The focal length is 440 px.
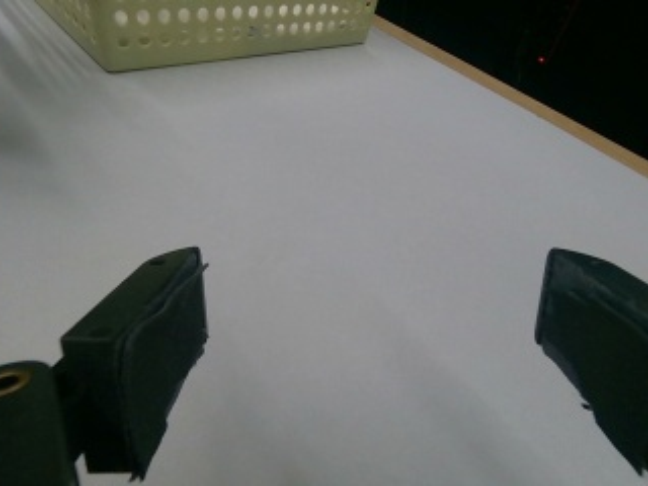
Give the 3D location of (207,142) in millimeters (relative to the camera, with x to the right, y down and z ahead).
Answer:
(-71, -62, 272)

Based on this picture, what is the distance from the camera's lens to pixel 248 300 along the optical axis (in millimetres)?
186

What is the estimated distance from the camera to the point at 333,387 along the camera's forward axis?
0.532 ft

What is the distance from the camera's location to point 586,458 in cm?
16.0

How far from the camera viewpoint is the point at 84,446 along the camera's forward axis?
6.7 cm

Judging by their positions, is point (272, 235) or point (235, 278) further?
point (272, 235)

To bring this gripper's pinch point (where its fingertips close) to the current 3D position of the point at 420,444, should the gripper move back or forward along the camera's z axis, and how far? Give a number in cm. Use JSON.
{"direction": "forward", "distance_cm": 4.1}

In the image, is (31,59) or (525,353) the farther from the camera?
(31,59)

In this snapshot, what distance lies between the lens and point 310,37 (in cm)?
40.8

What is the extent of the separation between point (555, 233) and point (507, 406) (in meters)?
0.139

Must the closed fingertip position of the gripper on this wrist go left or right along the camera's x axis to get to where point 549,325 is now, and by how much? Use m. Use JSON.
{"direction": "right", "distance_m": 0.036}

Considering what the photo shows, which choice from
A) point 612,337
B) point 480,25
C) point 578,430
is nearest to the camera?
point 612,337

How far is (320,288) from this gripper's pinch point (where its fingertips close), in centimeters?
9.0

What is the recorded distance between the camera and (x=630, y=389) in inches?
2.72

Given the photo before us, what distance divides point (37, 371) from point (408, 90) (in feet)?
1.261

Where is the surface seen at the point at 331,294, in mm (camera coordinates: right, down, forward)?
(3, 23, 199)

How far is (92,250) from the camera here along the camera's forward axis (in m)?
0.190

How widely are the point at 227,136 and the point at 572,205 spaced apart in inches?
9.30

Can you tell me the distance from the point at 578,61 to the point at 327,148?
1.765 metres

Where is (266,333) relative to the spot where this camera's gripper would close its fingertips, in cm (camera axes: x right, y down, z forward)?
(-3.4, 2.9, 6.4)

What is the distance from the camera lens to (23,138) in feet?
0.789

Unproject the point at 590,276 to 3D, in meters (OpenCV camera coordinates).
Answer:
(0.049, 0.006, 0.079)

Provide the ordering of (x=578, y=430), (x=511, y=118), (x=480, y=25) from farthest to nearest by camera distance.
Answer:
(x=480, y=25) > (x=511, y=118) > (x=578, y=430)

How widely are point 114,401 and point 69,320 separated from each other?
0.383 feet

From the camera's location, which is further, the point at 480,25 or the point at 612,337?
the point at 480,25

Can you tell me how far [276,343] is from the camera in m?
0.173
